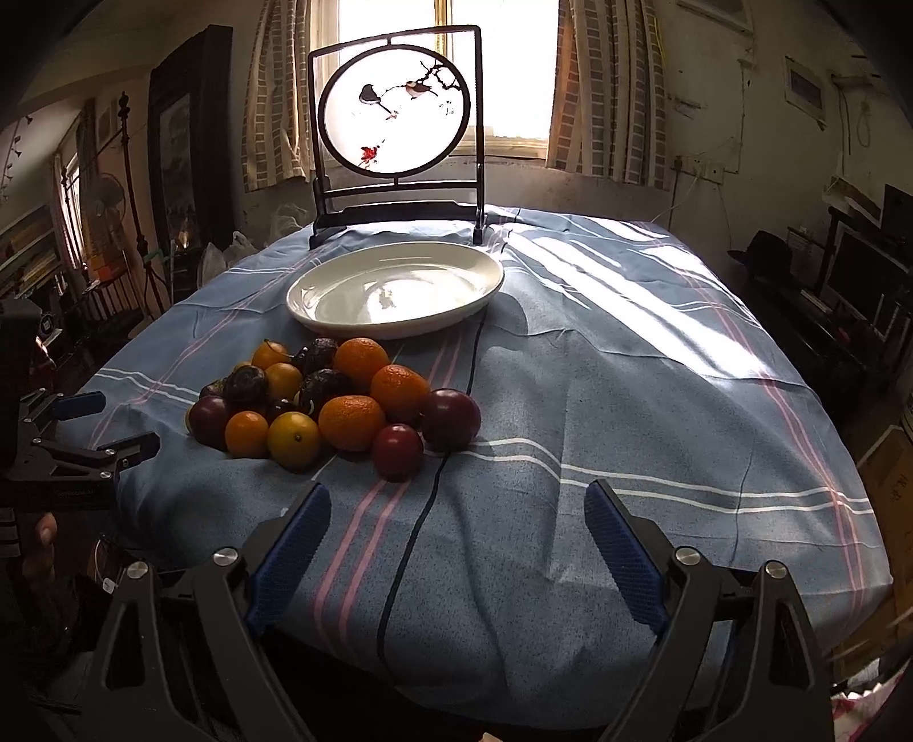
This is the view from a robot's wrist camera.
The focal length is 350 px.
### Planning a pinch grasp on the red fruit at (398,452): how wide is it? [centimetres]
3.0 cm

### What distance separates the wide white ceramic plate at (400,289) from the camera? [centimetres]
41.4 cm

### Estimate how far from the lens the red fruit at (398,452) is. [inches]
7.8 in

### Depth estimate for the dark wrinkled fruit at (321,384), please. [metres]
0.229 m

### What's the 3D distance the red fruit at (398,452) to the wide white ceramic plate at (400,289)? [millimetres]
270 mm

